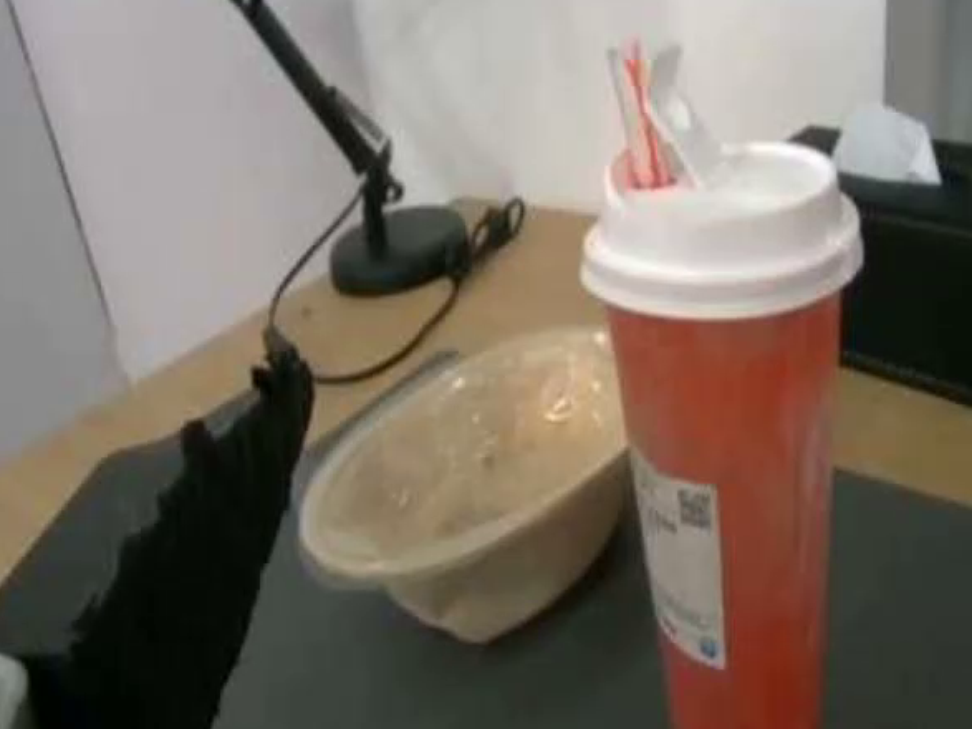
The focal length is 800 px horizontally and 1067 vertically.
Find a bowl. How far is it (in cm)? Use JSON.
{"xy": [479, 474], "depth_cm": 47.3}
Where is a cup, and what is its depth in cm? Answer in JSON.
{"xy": [727, 491], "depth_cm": 25.2}
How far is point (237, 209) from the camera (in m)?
1.096
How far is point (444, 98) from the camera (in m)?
1.011
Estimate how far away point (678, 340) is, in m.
0.237
